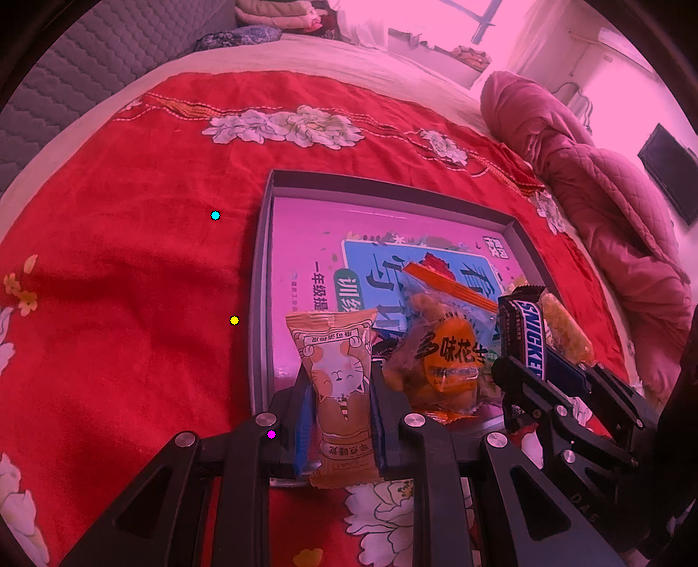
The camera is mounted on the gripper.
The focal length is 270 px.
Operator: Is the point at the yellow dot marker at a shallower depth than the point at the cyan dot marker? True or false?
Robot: True.
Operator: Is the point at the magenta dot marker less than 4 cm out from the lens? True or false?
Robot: False.
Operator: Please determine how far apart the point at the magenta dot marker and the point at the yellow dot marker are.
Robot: 9.8 cm.
